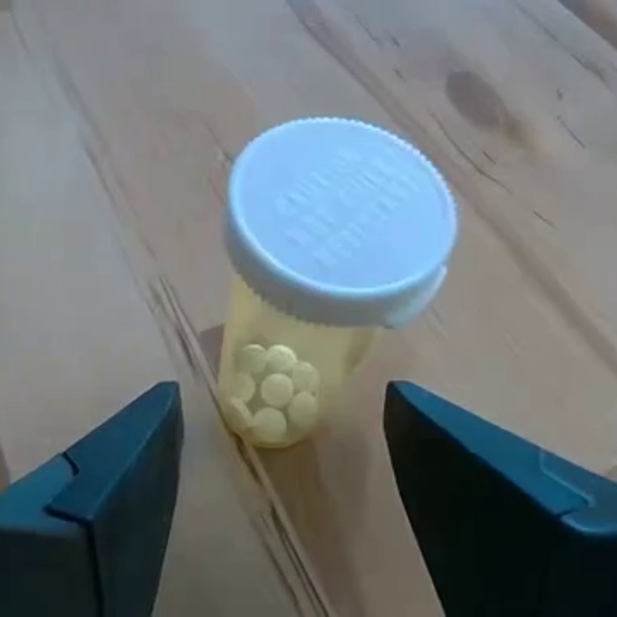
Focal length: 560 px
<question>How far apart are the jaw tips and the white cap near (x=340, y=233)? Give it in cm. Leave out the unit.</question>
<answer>5.8</answer>
